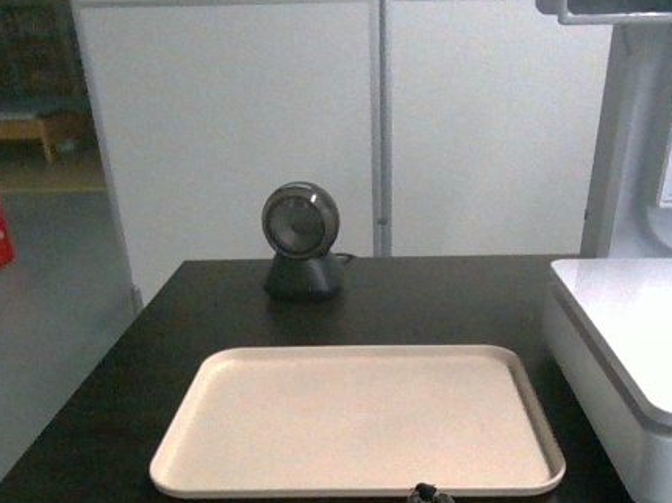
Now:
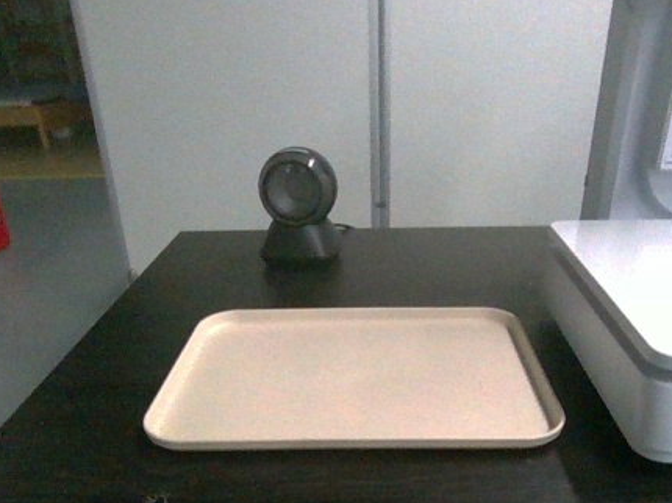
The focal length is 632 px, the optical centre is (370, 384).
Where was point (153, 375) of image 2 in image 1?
[159, 417]
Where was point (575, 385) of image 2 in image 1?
[576, 428]
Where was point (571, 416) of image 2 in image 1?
[571, 462]
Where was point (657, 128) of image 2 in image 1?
[655, 168]
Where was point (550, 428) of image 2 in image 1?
[551, 476]
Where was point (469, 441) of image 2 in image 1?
[471, 490]
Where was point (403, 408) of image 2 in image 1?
[406, 453]
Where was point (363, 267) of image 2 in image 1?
[365, 300]
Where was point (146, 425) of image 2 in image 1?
[152, 472]
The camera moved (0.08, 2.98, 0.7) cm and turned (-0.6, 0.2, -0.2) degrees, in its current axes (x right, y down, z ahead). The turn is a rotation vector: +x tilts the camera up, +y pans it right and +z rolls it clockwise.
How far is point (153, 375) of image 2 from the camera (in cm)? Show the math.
Match in image 1: (159, 417)
Lens distortion: small
Corrected for the turn = (159, 417) rotated by (0.6, -0.2, 0.2) degrees = (157, 410)
Disparity in y = 410 - 375 = 35 px
Pixels from centre = 410 - 384 = 26 px
Depth = (focal length * move down - pixels from centre * move ahead) / disparity = (632 * 2.98 - 26 * 0.7) / 35 = (1883.36 - 18.2) / 35 = 1865.16 / 35 = 53.3 cm
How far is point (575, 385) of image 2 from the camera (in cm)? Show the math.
Match in image 1: (576, 428)
Lens distortion: small
Corrected for the turn = (576, 428) rotated by (0.6, -0.2, 0.2) degrees = (573, 422)
Disparity in y = 422 - 385 = 37 px
Pixels from centre = 422 - 384 = 38 px
Depth = (focal length * move down - pixels from centre * move ahead) / disparity = (632 * 2.98 - 38 * 0.7) / 37 = (1883.36 - 26.6) / 37 = 1856.76 / 37 = 50.2 cm
